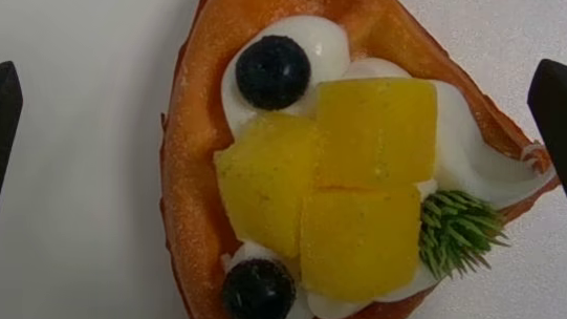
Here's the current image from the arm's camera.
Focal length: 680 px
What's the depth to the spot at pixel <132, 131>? About 16.0 centimetres
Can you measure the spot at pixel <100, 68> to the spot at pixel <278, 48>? About 6.4 centimetres
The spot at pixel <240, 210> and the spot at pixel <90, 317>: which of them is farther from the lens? The spot at pixel <90, 317>
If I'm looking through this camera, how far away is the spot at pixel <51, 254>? About 16.0 centimetres
